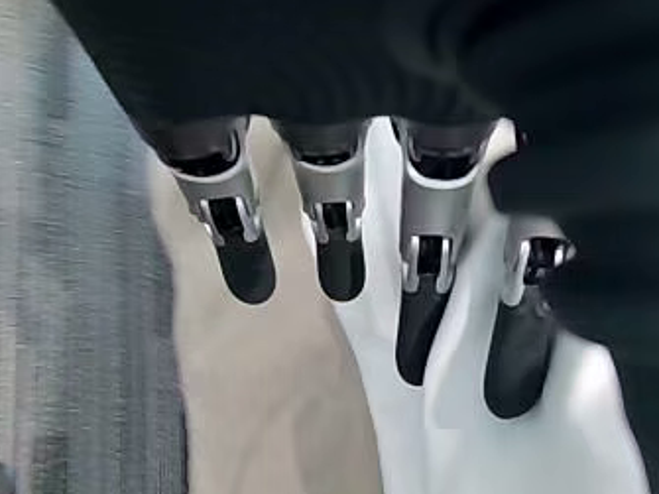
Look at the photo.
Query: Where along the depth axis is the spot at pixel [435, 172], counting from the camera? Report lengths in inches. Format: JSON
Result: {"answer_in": 5.2}
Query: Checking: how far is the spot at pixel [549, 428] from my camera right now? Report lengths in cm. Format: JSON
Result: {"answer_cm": 16.3}
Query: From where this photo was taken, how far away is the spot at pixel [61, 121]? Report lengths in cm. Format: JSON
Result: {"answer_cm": 68.4}
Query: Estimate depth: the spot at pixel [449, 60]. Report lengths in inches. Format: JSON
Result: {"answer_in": 2.8}
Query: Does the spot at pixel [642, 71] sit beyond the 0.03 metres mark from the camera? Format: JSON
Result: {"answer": true}
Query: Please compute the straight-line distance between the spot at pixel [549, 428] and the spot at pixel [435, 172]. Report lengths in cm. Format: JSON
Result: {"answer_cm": 8.4}
